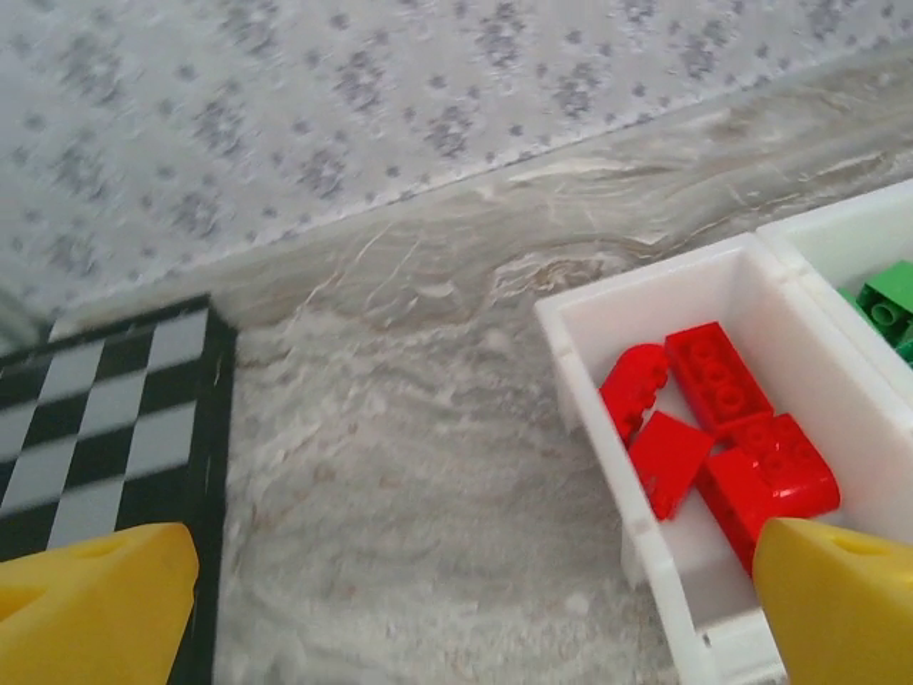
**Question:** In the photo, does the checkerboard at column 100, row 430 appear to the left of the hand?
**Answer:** yes

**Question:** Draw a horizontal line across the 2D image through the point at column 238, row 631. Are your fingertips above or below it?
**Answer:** above

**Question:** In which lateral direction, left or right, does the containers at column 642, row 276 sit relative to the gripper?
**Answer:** right

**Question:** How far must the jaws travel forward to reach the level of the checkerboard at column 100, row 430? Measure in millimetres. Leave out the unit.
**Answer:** 221

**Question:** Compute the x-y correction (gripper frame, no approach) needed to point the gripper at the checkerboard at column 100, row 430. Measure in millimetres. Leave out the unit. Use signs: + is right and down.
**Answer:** (-233, 128)

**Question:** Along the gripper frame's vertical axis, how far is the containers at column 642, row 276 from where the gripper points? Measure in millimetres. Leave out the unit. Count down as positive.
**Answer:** 20

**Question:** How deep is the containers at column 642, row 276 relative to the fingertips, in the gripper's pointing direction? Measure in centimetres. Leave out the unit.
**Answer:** 20.5

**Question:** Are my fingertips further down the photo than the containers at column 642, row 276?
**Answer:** yes

